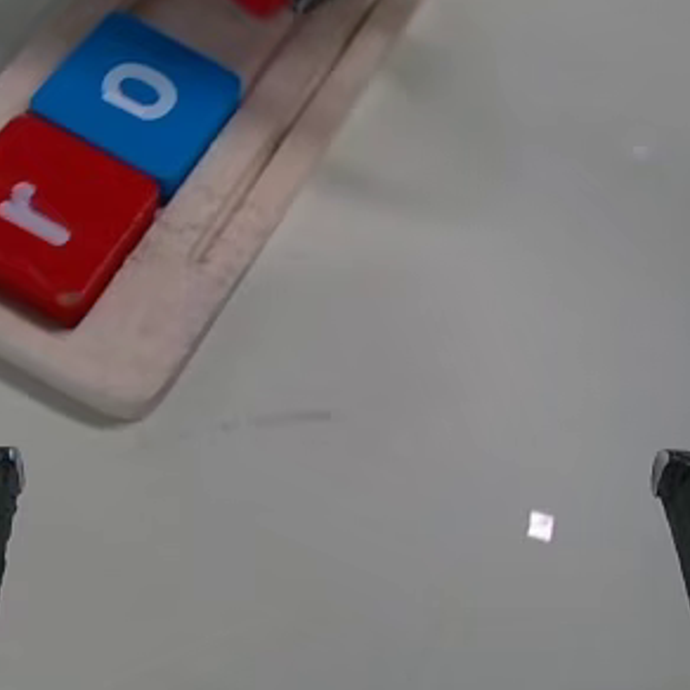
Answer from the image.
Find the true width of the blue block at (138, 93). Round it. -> 3 cm
